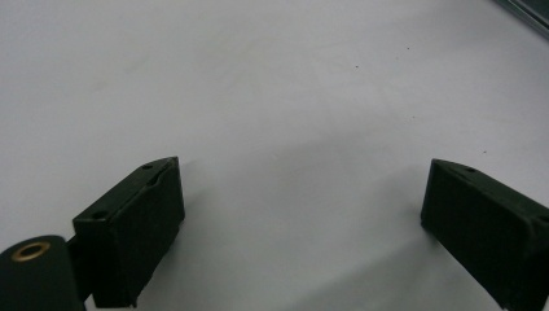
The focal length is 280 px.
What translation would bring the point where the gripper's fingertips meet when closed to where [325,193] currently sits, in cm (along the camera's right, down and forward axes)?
(1.6, 1.2, 2.9)

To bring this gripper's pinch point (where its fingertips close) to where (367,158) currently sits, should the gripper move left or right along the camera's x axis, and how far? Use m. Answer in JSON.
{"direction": "right", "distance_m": 0.042}

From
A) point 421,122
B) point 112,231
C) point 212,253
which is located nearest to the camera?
point 112,231

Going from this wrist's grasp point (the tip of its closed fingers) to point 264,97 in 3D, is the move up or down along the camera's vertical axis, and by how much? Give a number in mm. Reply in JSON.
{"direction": "up", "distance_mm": 43}

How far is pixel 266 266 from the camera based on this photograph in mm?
123

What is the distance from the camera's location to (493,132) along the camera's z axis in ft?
0.598

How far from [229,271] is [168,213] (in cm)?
4.5

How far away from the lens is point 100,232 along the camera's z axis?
0.061 m

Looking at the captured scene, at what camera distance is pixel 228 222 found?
13.1cm

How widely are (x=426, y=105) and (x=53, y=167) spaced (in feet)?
0.734

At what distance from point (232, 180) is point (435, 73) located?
176mm

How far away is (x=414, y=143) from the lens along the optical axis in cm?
16.8

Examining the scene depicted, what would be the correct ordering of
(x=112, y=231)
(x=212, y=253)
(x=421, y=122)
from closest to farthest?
(x=112, y=231) < (x=212, y=253) < (x=421, y=122)

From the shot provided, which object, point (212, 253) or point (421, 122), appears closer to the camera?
point (212, 253)

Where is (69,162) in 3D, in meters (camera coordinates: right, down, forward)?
(-0.104, 0.003, 0.142)

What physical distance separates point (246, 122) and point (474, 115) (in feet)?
0.508

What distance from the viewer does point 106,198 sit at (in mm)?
69

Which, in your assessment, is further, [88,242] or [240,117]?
[240,117]

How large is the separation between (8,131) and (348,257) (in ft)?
0.611

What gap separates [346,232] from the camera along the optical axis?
0.436ft

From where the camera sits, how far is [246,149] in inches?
6.03

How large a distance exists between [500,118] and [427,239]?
4.98 inches

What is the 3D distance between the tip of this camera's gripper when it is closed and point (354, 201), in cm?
4.4

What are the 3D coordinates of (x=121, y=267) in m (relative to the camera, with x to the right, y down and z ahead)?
(-0.035, 0.026, 0.064)

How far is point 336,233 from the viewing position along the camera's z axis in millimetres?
133

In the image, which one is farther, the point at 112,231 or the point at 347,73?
the point at 347,73

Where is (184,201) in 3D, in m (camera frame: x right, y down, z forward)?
(-0.040, 0.020, 0.124)
